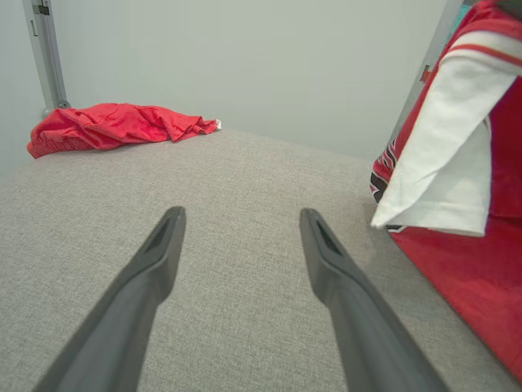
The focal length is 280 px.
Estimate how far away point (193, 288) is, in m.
0.224
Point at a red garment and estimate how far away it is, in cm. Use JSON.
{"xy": [510, 282], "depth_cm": 21.7}
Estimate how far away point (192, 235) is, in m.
0.266
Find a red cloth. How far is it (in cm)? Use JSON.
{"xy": [102, 126], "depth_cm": 36.5}
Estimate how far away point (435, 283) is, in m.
0.244
